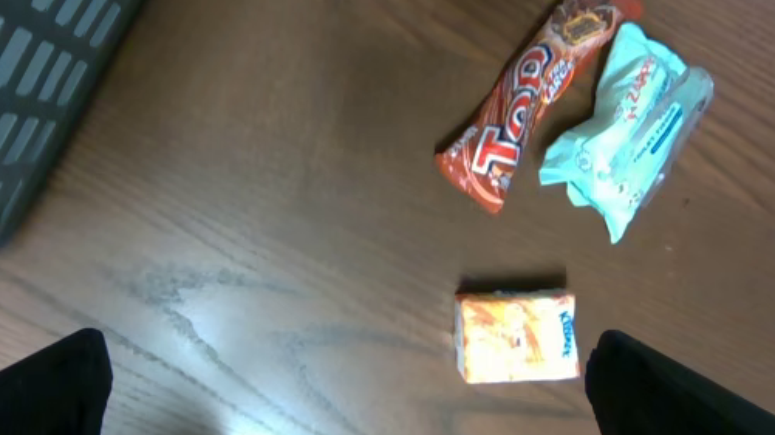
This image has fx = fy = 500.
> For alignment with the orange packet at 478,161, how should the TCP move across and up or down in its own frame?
To center the orange packet at 478,161 on the tool axis, the gripper moves 8.2 cm to the right and 5.5 cm down.
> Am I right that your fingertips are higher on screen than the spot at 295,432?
Yes.
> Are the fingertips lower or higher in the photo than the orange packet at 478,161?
In the photo, the fingertips appear lower than the orange packet at 478,161.
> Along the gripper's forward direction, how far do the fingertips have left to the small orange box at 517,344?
16.1 cm along the approach axis.
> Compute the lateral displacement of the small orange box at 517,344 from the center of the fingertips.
Close to 10.5 cm to the right.
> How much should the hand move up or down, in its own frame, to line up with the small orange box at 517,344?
The TCP, moving up or down in the tool frame to center on the small orange box at 517,344, needs to go 15.3 cm down.
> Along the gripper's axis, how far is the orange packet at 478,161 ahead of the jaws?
Roughly 21.6 cm ahead of the tips.
